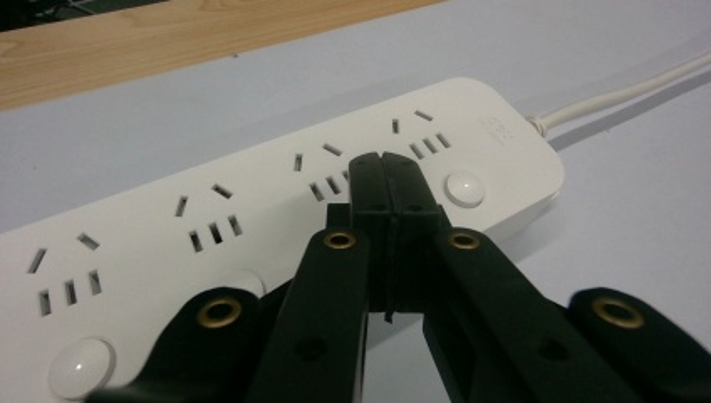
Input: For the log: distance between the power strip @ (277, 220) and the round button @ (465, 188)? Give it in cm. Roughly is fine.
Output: about 7 cm
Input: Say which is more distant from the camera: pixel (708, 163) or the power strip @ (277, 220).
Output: pixel (708, 163)
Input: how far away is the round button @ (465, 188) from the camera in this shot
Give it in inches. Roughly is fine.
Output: about 5 in
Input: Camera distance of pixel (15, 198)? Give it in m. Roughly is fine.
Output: about 0.15 m
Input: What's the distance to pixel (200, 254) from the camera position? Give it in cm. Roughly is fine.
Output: about 11 cm
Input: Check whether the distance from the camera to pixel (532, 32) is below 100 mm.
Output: no
